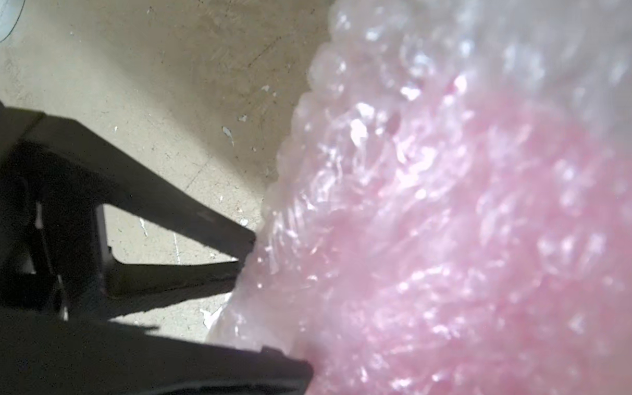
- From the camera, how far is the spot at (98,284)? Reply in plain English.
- In camera coordinates, the spot at (98,284) has a depth of 0.109 m.
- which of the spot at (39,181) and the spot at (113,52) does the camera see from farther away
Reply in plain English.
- Depth comparison of the spot at (39,181) and the spot at (113,52): the farther is the spot at (113,52).
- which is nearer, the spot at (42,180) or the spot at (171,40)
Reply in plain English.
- In this photo, of the spot at (42,180) and the spot at (171,40), the one closer to the camera is the spot at (42,180).
